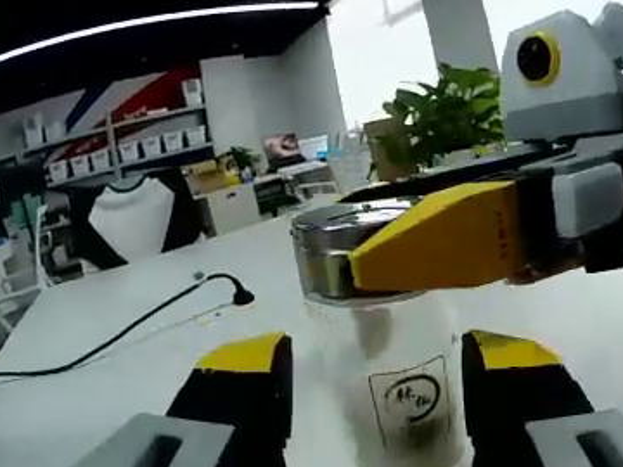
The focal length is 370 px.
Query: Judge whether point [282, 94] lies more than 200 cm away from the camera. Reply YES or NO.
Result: YES
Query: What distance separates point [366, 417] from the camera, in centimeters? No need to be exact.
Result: About 12 cm
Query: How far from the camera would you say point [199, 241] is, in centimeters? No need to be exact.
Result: About 121 cm
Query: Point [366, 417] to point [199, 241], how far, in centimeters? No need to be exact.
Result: About 116 cm
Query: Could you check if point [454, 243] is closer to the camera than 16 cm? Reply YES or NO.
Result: YES
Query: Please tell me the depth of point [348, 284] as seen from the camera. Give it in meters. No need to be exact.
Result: About 0.10 m
